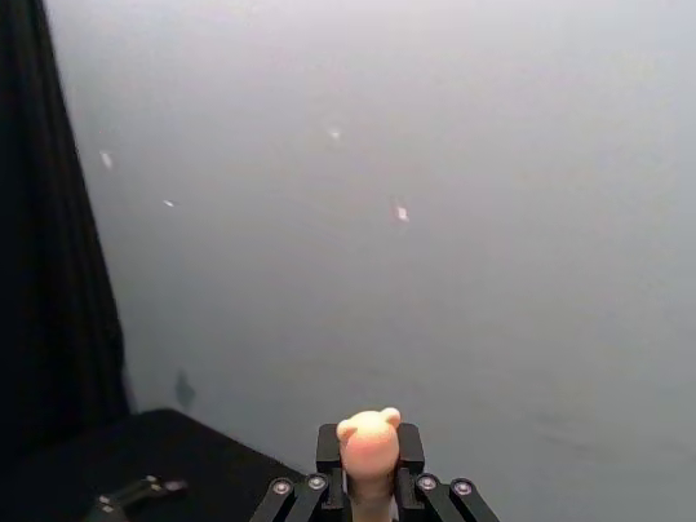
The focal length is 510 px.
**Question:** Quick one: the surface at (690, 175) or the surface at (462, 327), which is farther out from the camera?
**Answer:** The surface at (462, 327)

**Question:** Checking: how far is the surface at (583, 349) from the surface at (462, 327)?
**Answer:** 10.9 centimetres

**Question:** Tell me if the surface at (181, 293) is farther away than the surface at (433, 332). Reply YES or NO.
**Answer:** YES

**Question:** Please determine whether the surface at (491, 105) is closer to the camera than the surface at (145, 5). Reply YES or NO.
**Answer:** YES

